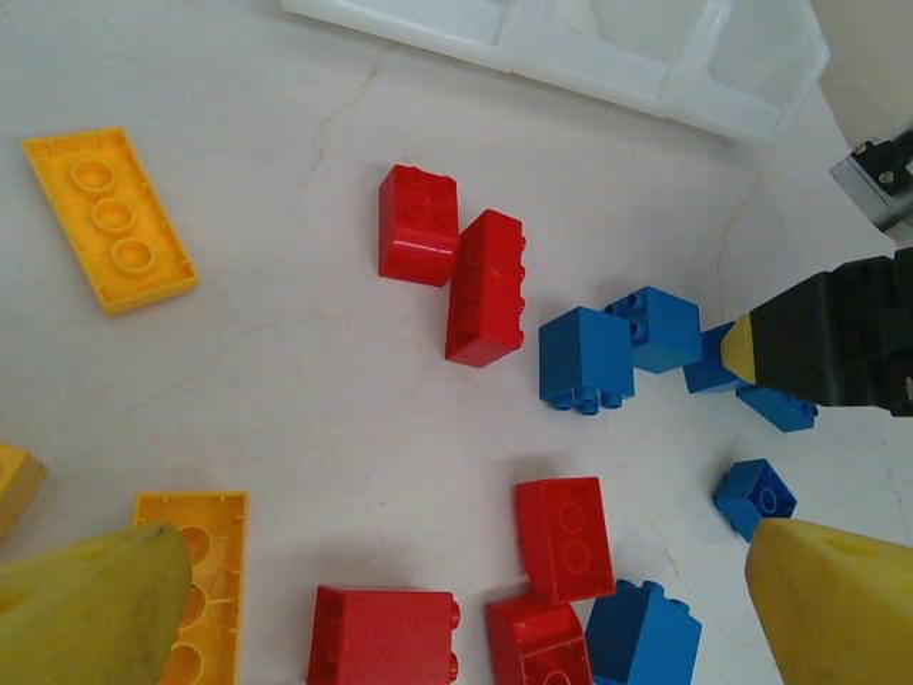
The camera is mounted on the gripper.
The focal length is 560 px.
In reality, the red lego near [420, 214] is 3.5 cm wide.
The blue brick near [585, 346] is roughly 4.3 cm across.
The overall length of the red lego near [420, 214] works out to 5.0 cm.
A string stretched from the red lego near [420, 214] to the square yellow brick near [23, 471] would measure 16.5 cm.
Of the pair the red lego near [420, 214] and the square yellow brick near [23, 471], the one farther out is the red lego.
